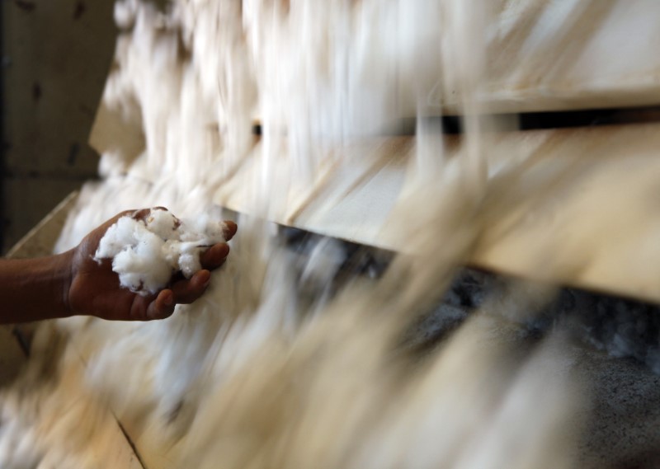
> the depth at the raw cotton clump @ (157, 248) in centimetres? Answer in JSON.
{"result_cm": 74.7}
> Would pixel (270, 25) be more than 200 centimetres from the camera in this shot? Answer in JSON.
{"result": false}
> Tell me how far into the scene pixel (115, 294) sits, measured from the camera. Measure in centimetres. Answer in JSON.
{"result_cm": 77.1}
> What's the distance from my viewpoint to pixel (293, 25) in centimetres? Answer in JSON.
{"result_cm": 82.2}
> What distance separates pixel (242, 130) from the camera in centimetres? Answer in JSON.
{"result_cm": 95.5}
> How much distance lies between the raw cotton clump @ (157, 248) and pixel (115, 294), point to point in centimetres? Answer in JSON.
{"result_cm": 6.8}
